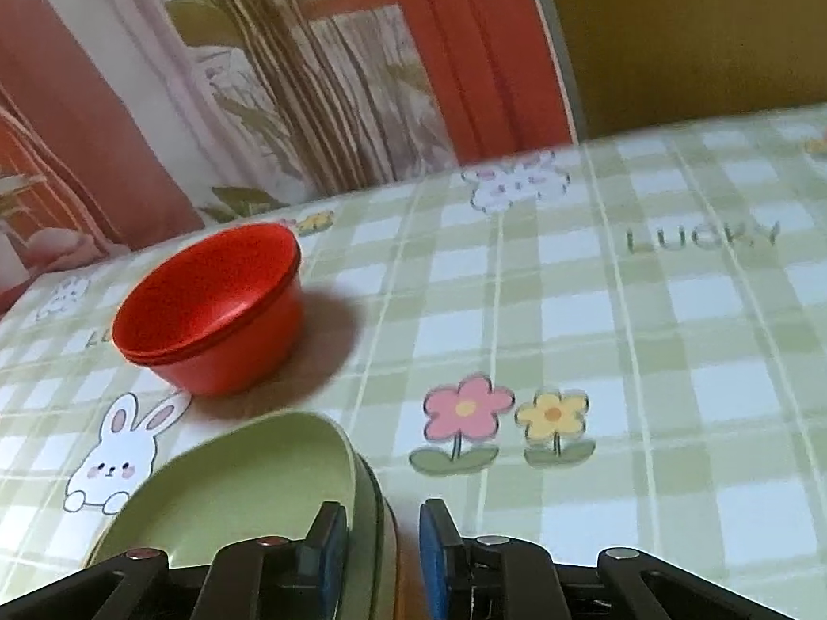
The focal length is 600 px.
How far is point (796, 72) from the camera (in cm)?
35.5
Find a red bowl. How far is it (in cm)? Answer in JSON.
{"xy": [224, 334], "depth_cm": 28.0}
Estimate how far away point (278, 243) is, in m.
0.335
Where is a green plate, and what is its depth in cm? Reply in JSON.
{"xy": [264, 477], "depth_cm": 20.8}
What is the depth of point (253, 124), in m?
0.505
